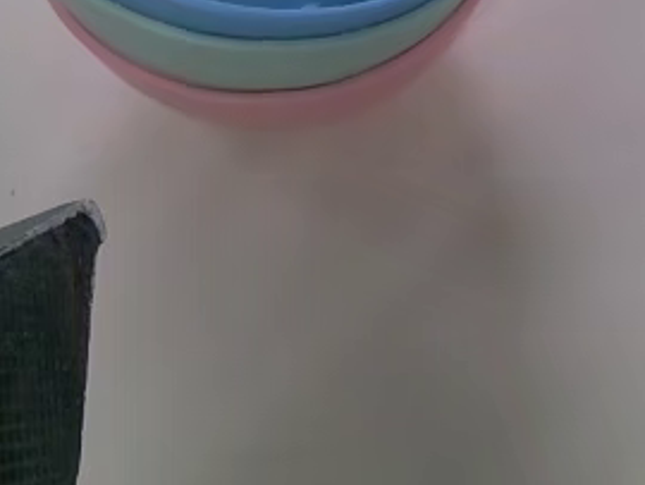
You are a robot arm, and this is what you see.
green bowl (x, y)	x=254, y=44
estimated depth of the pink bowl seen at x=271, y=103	0.223 meters
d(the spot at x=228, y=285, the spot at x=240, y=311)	0.008 meters
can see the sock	no
